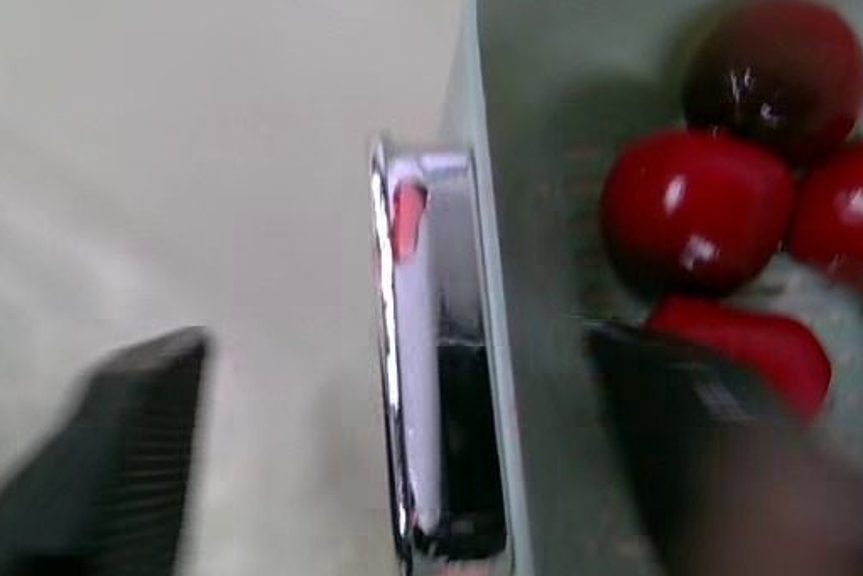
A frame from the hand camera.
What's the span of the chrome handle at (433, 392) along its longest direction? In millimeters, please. 49 mm
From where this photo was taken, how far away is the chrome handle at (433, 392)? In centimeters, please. 8 cm
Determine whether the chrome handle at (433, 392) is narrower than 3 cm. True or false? true
